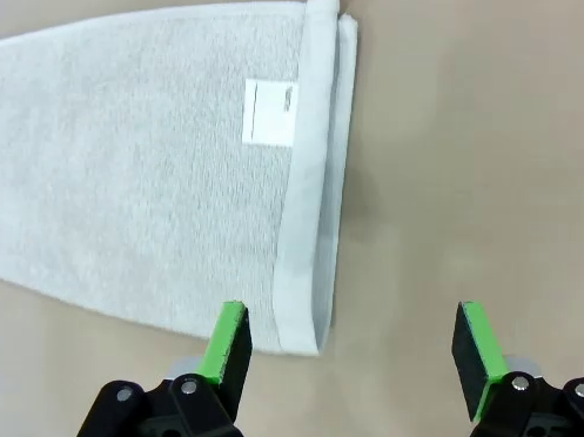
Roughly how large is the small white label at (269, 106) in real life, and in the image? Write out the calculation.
Real size ≈ 3.2 cm
Edge pixels: (267, 144), (272, 81)
Size in pixels = √((272 − 267)² + (144 − 81)²) = 63 px
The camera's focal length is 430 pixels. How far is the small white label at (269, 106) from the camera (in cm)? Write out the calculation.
Distance = focal length × real size ÷ size in pixels = 430 × 3.2 ÷ 63 = 21.8 cm
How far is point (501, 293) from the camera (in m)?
0.202
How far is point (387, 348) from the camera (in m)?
0.214
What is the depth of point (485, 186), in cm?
19.8
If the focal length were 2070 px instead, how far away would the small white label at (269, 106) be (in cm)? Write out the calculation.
Distance = focal length × real size ÷ size in pixels = 2070 × 3.2 ÷ 63 = 105.1 cm
